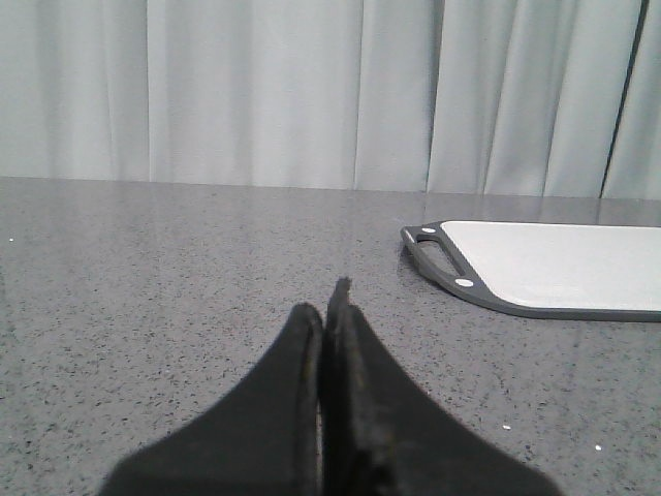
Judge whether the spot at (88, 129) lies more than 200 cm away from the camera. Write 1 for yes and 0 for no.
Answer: 0
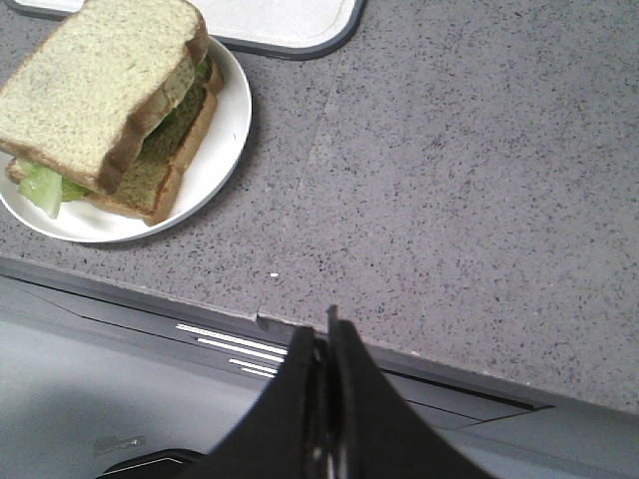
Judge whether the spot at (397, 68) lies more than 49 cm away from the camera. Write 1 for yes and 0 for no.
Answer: 0
